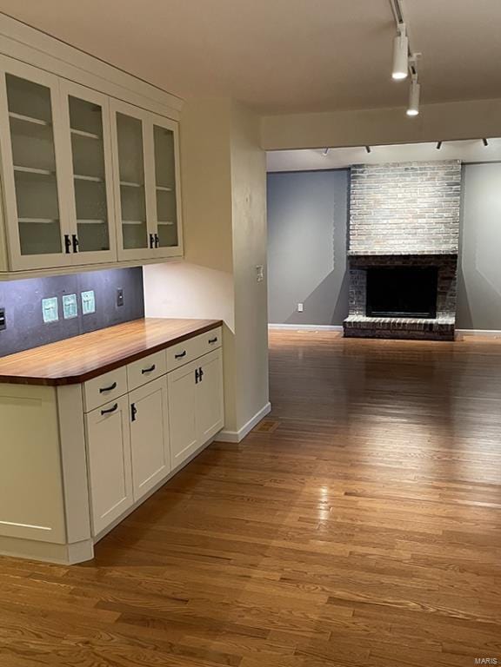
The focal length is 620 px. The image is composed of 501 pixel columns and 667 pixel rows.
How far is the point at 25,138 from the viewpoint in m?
2.86

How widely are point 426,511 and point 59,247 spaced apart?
2.41 metres

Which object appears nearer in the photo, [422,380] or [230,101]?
[230,101]

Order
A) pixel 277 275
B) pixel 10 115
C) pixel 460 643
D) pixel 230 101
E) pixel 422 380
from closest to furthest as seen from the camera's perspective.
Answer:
pixel 460 643, pixel 10 115, pixel 230 101, pixel 422 380, pixel 277 275

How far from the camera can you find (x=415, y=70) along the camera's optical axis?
329cm

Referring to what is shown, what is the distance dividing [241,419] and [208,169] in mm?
1840

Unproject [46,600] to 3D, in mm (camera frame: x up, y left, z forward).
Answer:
(-1135, 865, 2615)

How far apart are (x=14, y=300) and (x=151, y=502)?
138 centimetres

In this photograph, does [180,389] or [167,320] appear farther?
[167,320]

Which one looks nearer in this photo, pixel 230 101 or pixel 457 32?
pixel 457 32

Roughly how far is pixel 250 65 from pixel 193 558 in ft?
8.45

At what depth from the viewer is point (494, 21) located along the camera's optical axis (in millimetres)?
2703

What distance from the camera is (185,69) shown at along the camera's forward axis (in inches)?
135

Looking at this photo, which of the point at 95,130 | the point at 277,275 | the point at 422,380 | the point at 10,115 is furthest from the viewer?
the point at 277,275

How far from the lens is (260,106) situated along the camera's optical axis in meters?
4.41

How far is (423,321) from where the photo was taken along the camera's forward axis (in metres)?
8.80

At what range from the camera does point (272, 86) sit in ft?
12.5

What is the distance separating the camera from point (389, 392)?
19.6 feet

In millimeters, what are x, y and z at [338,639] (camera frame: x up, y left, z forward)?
(-1168, -336, 2348)

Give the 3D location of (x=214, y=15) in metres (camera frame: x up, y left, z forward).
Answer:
(1.32, 0.15, 2.55)

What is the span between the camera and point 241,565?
2889mm

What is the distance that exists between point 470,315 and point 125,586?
7420 mm

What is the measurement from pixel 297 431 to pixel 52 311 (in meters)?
2.19
